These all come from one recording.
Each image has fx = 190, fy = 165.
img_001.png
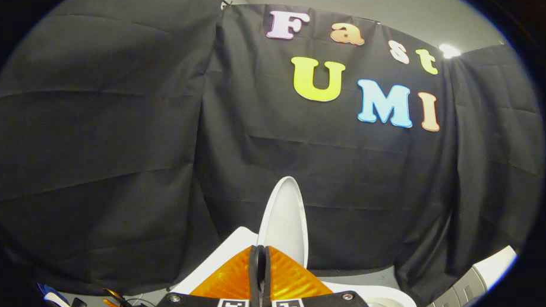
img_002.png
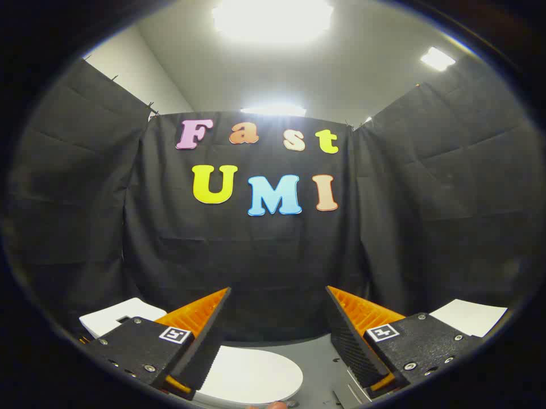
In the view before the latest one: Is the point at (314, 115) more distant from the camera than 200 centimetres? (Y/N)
N.
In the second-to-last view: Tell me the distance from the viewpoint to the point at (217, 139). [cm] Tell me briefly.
Close to 99.3 centimetres.
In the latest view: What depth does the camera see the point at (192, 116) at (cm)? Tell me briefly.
Maybe 140.0 centimetres.
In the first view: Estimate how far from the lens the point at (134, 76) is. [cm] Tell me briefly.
Estimated at 57.2 centimetres.
